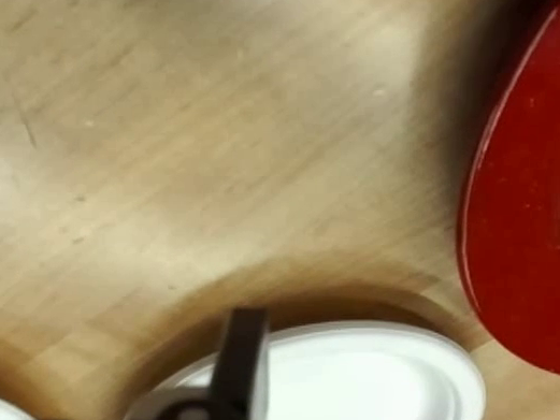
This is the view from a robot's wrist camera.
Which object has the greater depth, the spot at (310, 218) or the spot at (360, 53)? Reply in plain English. I'd go with the spot at (310, 218).
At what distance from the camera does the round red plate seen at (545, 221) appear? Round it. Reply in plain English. About 24 cm.
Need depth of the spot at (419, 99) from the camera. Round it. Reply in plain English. 22 cm.
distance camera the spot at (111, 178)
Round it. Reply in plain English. 22 cm or so.
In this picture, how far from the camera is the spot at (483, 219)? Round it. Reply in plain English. It's about 23 cm away.
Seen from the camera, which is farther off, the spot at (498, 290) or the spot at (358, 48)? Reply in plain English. The spot at (498, 290) is farther.
